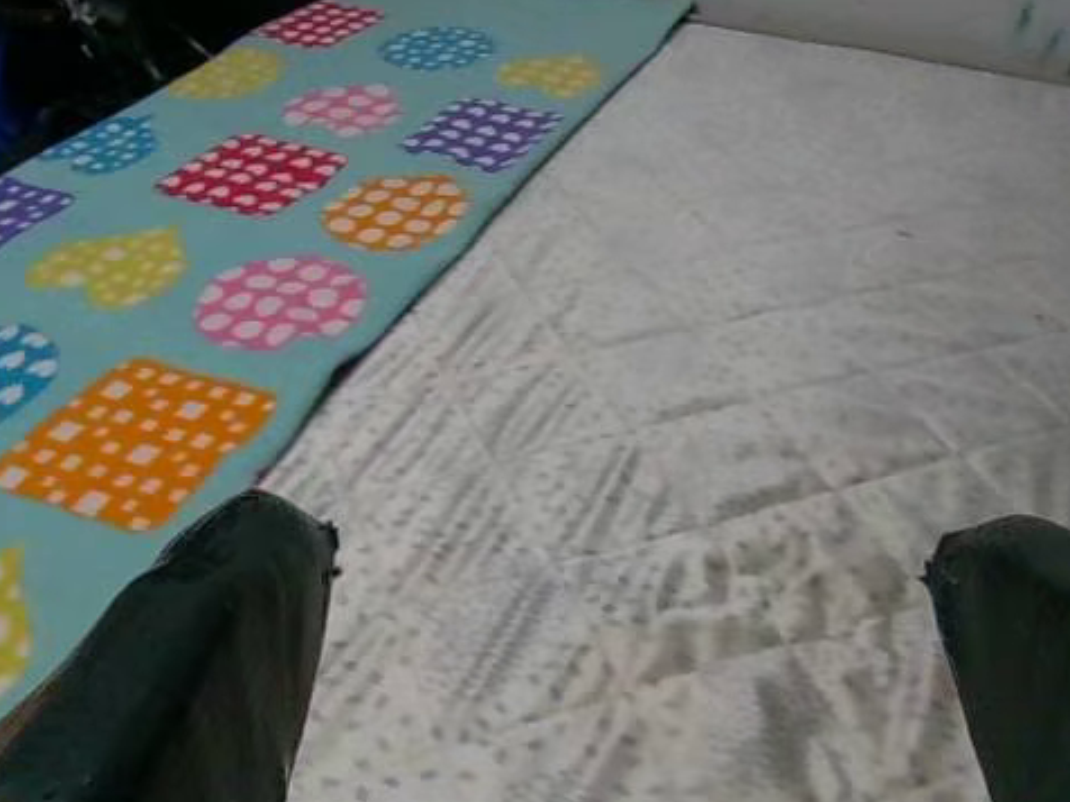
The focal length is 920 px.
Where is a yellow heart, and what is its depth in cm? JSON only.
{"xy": [122, 270], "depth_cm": 73.0}
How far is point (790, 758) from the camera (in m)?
0.442
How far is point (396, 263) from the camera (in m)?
0.743
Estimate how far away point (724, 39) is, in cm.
110.9
